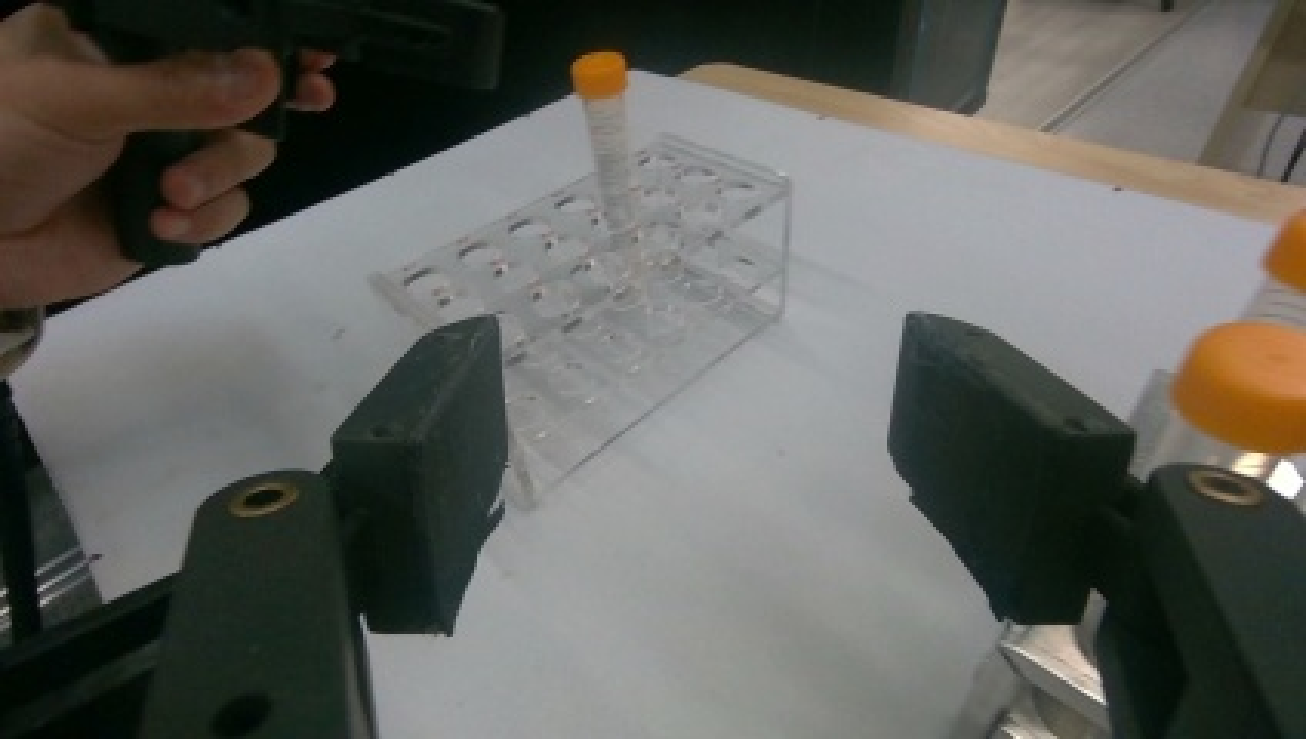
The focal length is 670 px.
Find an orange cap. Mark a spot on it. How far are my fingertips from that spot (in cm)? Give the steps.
Where the fingertips would meet: pixel (705, 408), depth ≈ 11.2 cm
Orange cap: pixel (1239, 377), depth ≈ 10.3 cm
Forward = object depth - fingertip depth = 10.3 - 11.2 = -0.9 cm
Right of the fingertips ≈ 8.2 cm
Down from the fingertips ≈ -0.5 cm
Straight-line distance = √(forward² + right² + down²) = √((-0.9)² + 8.2² + (-0.5)²) = 8.3 cm
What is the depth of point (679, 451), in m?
0.269
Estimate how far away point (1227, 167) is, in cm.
129.4
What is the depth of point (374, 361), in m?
0.327
